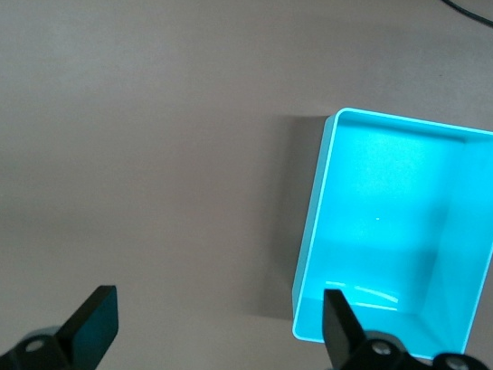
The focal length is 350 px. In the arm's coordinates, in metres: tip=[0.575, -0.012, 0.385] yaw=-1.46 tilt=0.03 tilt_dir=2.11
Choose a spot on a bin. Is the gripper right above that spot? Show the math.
Bin: at (489, 219)
Spot straight below the gripper: (243, 173)
Offset right in the picture ≈ 0.327 m
Offset up in the picture ≈ -0.053 m
Picture right, in the arm's axes = (cos(yaw), sin(yaw)) = (cos(-1.46), sin(-1.46)) = (0.111, -0.994)
Picture up, in the arm's axes = (-sin(yaw), cos(yaw)) = (0.994, 0.111)
Move = offset right × picture right + offset up × picture up = 0.327 × (0.111, -0.994) + (-0.053) × (0.994, 0.111) = (-0.016, -0.331) m
Target = tip + move = (0.575, -0.012) + (-0.016, -0.331) = (0.559, -0.343) m
Length of the move = √((-0.016)² + (-0.331)²) = 0.331 m
Lined up (within 0.02 m)? 0.331 ≥ 0.02, so no
